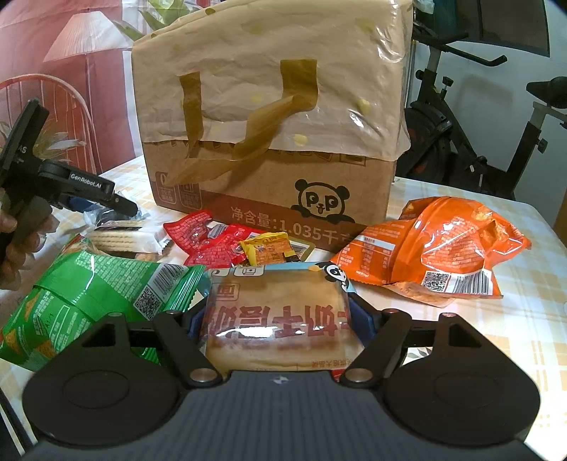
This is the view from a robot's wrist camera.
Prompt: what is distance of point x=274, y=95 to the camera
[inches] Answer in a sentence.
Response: The camera is separated from point x=274, y=95 by 7.2in.

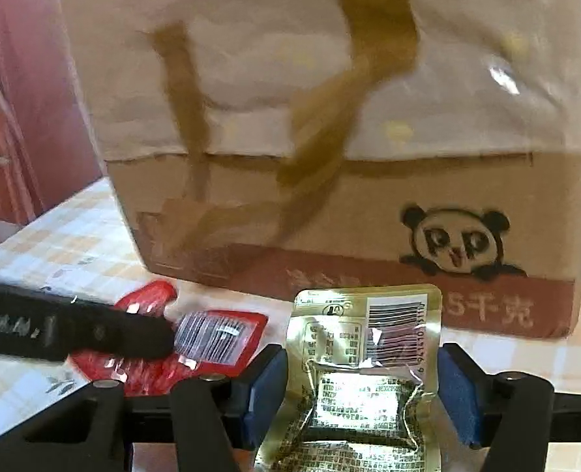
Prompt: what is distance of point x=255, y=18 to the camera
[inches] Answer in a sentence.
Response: The camera is separated from point x=255, y=18 by 7.4in.

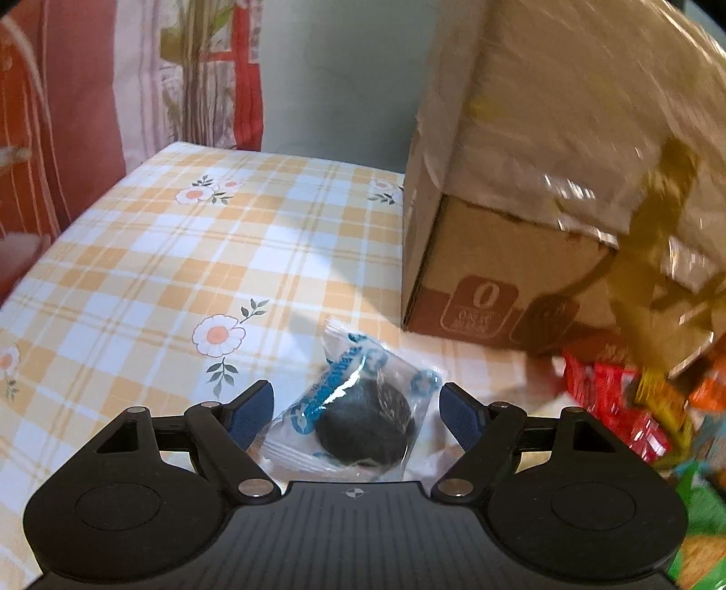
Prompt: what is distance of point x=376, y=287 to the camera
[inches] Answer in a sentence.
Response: The camera is separated from point x=376, y=287 by 8.8in.

